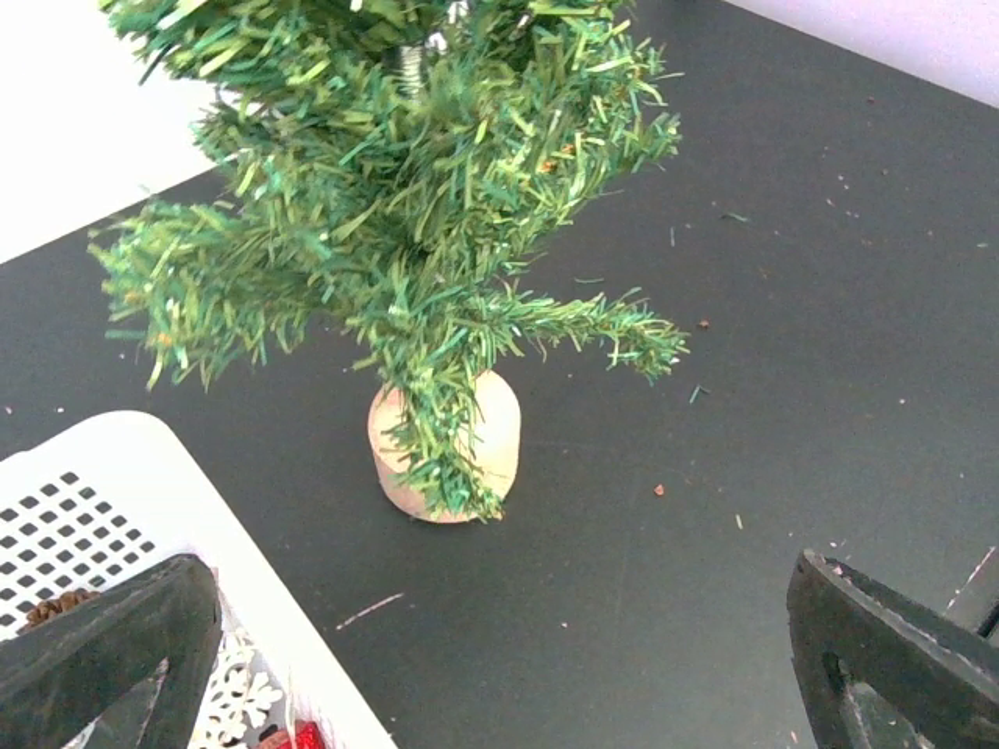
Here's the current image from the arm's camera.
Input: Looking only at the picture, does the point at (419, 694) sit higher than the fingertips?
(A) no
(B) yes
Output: A
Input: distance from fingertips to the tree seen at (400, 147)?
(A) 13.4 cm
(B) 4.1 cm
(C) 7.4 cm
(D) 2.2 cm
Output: A
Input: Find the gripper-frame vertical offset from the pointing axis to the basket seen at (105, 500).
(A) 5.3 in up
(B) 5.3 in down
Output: B
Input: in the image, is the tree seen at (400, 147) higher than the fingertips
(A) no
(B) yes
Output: B
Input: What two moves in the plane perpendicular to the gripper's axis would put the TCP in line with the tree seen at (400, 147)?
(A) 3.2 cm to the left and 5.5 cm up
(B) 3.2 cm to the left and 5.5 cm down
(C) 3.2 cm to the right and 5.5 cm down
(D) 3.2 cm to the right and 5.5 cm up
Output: A
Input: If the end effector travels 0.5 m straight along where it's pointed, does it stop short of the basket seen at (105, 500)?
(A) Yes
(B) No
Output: B
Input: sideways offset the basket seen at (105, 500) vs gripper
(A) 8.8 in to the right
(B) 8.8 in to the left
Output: B
